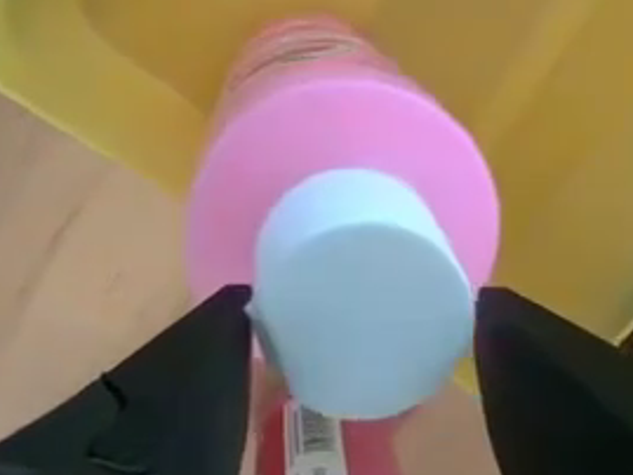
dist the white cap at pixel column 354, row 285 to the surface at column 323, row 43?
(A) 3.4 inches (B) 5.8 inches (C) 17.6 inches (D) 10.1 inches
A
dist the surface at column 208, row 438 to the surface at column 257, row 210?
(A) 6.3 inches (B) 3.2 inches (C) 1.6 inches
C
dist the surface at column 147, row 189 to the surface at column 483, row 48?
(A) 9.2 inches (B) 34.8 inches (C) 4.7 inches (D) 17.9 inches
C
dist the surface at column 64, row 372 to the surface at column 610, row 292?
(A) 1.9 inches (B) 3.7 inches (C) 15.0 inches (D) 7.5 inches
D
